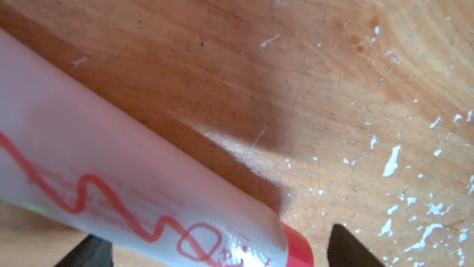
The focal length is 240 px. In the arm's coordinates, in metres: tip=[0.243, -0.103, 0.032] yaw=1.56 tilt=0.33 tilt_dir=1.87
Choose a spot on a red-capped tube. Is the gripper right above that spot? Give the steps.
Red-capped tube: at (58, 134)
Spot straight below the gripper: (217, 238)
Offset right in the image: about -0.043 m
Offset up in the image: about 0.053 m
Image right, in the arm's axes = (cos(yaw), sin(yaw)) = (cos(1.56), sin(1.56)) = (0.011, 1.000)
Image up, in the arm's axes = (-sin(yaw), cos(yaw)) = (-1.000, 0.011)
Move = offset right * image right + offset up * image up = -0.043 * (0.011, 1.000) + 0.053 * (-1.000, 0.011) = (-0.053, -0.042) m
Target = tip + move = (0.243, -0.103) + (-0.053, -0.042) = (0.190, -0.145) m
Distance to move = sqrt((-0.053)^2 + (-0.042)^2) = 0.068 m
Lined up (within 0.02 m)? 0.068 >= 0.02, so no
